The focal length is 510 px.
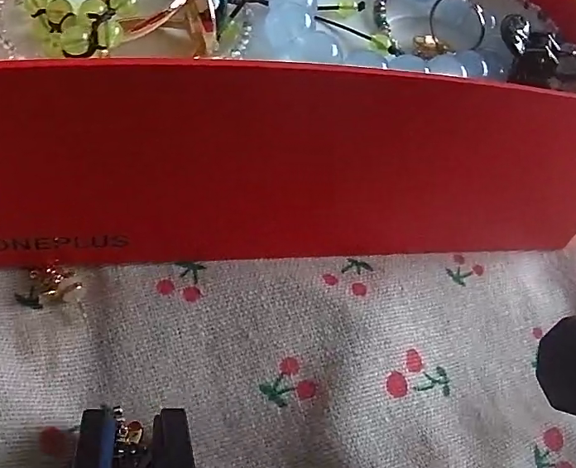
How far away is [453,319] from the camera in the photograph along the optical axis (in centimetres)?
15.2

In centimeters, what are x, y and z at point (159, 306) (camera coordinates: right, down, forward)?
(-2.8, 1.6, 13.2)

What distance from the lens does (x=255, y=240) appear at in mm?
138

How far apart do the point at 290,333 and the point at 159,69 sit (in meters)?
0.068

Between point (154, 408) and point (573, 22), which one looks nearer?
point (154, 408)

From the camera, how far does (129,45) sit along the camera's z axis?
0.112m

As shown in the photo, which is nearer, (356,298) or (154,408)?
(154,408)

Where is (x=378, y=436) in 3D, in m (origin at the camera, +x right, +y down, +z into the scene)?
(0.021, 0.044, 0.129)

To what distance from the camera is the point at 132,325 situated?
0.128 metres

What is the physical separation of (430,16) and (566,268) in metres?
0.083

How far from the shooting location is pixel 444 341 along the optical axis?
148mm

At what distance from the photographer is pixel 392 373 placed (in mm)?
139

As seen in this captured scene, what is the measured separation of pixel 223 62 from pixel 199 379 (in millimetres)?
66

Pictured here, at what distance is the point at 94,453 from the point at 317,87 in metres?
0.074

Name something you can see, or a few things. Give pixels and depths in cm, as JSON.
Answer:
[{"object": "small gold trinket", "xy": [132, 436], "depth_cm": 11.4}, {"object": "red open box", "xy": [265, 151], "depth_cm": 11.5}]

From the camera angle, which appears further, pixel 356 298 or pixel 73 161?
pixel 356 298

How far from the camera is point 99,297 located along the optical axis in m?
0.129

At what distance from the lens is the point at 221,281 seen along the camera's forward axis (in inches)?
5.50
